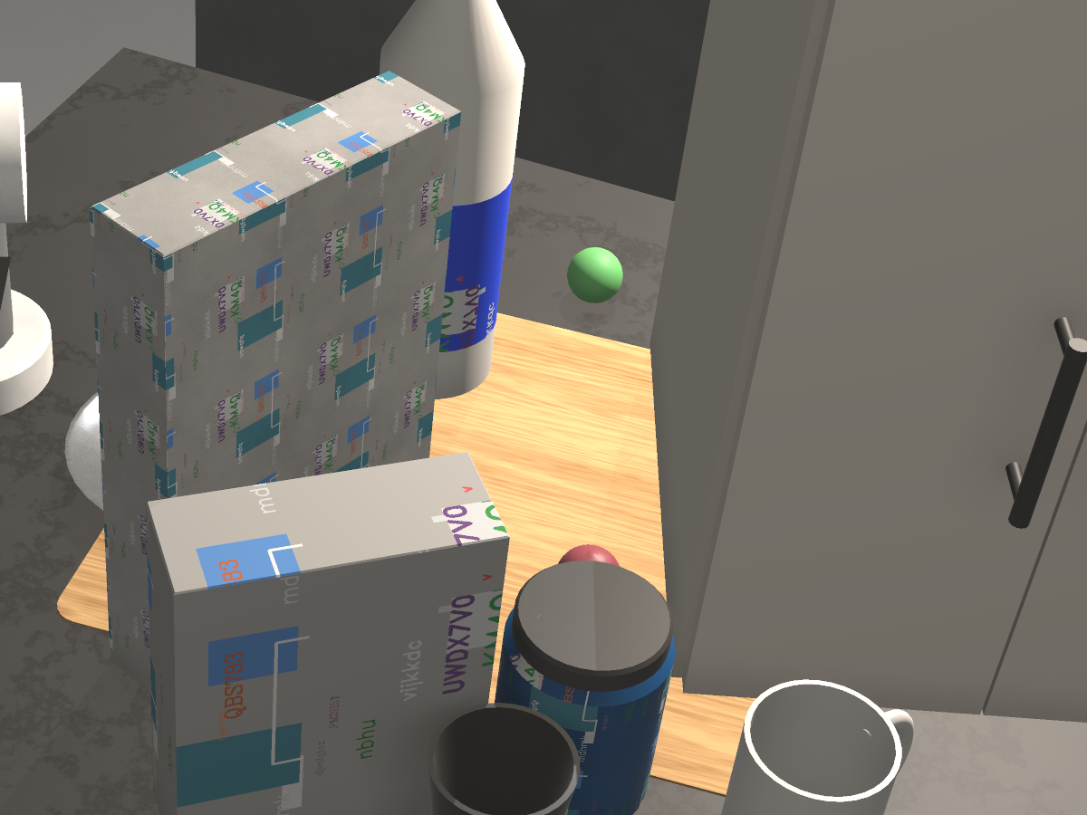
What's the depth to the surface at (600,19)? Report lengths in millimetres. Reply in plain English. The camera is 1655 mm from the surface at (600,19).
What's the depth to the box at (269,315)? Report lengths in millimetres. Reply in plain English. The camera is 994 mm from the box at (269,315).
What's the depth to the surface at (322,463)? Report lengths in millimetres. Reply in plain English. The camera is 1097 mm from the surface at (322,463).
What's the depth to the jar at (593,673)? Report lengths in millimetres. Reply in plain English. The camera is 986 mm from the jar at (593,673).
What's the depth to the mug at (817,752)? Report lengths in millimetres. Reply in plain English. The camera is 1058 mm from the mug at (817,752).
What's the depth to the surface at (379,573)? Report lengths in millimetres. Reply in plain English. The camera is 925 mm from the surface at (379,573).
